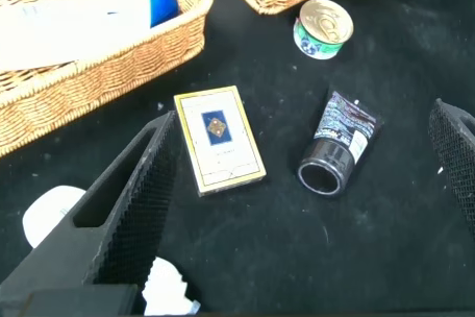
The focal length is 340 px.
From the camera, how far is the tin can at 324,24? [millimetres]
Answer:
379 millimetres, roughly.
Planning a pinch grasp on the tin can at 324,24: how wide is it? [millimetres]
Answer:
Roughly 57 millimetres.
